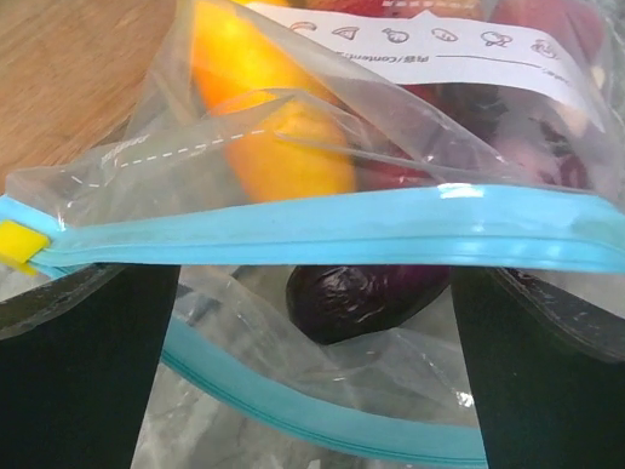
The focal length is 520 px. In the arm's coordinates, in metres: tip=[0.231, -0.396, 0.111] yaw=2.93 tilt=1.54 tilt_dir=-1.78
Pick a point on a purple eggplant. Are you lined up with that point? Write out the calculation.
Purple eggplant: at (349, 299)
Spot straight below the gripper: (301, 312)
Offset right in the image: about 0.017 m
Offset up in the image: about 0.004 m
Image right, in the arm's axes = (cos(yaw), sin(yaw)) = (cos(2.93), sin(2.93)) = (-0.978, 0.210)
Image up, in the arm's axes = (-sin(yaw), cos(yaw)) = (-0.210, -0.978)
Move = offset right * image right + offset up * image up = 0.017 * (-0.978, 0.210) + 0.004 * (-0.210, -0.978) = (-0.017, 0.000) m
Target = tip + move = (0.231, -0.396) + (-0.017, 0.000) = (0.214, -0.396) m
Distance to move = sqrt((-0.017)^2 + 0.000^2) = 0.017 m
Lined up (within 0.02 m)? 0.017 < 0.02, so yes
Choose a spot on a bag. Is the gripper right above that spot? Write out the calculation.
Bag: at (370, 126)
Spot straight below the gripper: (301, 312)
Offset right in the image: about 0.014 m
Offset up in the image: about 0.027 m
Image right, in the arm's axes = (cos(yaw), sin(yaw)) = (cos(2.93), sin(2.93)) = (-0.978, 0.210)
Image up, in the arm's axes = (-sin(yaw), cos(yaw)) = (-0.210, -0.978)
Move = offset right * image right + offset up * image up = 0.014 * (-0.978, 0.210) + 0.027 * (-0.210, -0.978) = (-0.019, -0.023) m
Target = tip + move = (0.231, -0.396) + (-0.019, -0.023) = (0.212, -0.419) m
Distance to move = sqrt((-0.019)^2 + (-0.023)^2) = 0.030 m
Lined up (within 0.02 m)? 0.030 >= 0.02, so no
